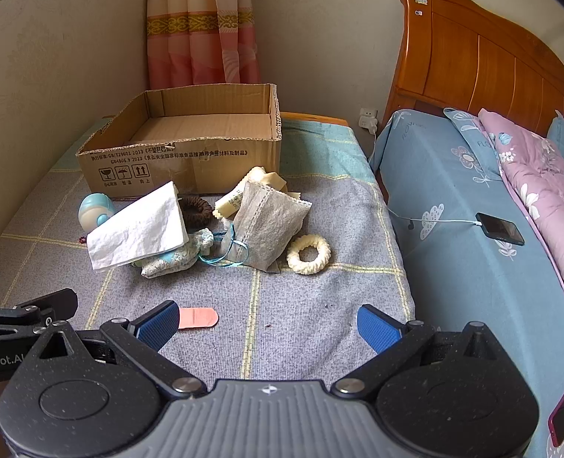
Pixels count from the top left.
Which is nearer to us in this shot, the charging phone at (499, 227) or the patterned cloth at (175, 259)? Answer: the patterned cloth
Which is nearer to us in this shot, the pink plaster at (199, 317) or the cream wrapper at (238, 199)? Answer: the pink plaster
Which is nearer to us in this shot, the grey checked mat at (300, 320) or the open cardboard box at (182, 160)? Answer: the grey checked mat
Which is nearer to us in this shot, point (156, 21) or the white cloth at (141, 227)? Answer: the white cloth at (141, 227)
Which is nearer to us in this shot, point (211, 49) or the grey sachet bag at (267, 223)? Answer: the grey sachet bag at (267, 223)
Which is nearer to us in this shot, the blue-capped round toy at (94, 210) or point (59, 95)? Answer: the blue-capped round toy at (94, 210)
